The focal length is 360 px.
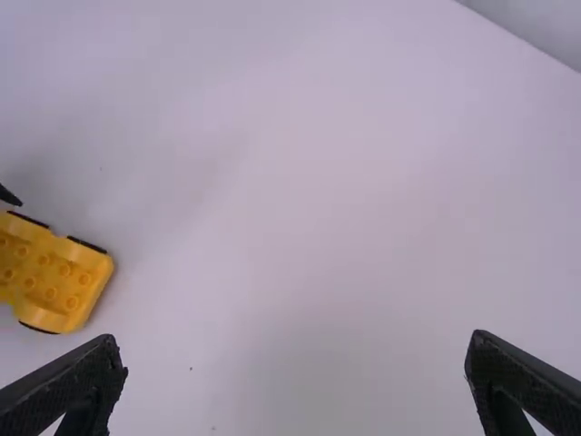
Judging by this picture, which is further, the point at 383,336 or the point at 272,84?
the point at 272,84

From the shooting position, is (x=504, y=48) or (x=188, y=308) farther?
(x=504, y=48)

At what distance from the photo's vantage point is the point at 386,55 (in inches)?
12.18

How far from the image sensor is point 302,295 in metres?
0.252

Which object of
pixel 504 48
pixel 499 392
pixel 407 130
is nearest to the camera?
pixel 499 392

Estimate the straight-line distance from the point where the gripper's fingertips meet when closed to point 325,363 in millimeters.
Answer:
159

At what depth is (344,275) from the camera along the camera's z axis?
0.841 feet

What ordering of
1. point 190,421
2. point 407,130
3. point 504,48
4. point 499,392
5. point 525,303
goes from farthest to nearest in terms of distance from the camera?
point 504,48 > point 407,130 > point 525,303 > point 190,421 > point 499,392

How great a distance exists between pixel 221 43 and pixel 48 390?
0.306 meters

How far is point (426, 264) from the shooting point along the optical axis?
25.9cm

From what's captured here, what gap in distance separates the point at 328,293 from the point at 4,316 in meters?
0.225

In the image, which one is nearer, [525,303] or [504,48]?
[525,303]

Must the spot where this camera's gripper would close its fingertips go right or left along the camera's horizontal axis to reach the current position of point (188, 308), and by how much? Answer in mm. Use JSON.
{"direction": "left", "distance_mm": 73}

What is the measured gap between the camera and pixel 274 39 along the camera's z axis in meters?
0.311

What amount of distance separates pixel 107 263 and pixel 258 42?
0.221m

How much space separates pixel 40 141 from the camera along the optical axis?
0.919 feet

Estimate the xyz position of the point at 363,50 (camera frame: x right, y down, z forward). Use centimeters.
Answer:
(6.3, -15.1, 31.0)

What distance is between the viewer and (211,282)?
0.253m

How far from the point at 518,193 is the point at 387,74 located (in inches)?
5.68

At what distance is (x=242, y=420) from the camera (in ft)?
0.752

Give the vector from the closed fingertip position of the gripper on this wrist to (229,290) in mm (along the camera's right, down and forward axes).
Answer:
(-45, 13, 157)

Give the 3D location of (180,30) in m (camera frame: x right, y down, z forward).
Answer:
(-0.098, -0.169, 0.312)

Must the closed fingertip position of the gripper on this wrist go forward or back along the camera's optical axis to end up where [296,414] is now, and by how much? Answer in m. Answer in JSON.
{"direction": "forward", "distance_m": 0.136}

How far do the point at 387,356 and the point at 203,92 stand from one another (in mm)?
249

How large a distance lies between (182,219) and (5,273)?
0.117m

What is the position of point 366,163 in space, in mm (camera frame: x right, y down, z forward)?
(59, -47, 281)

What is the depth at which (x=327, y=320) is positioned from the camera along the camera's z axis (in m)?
0.247
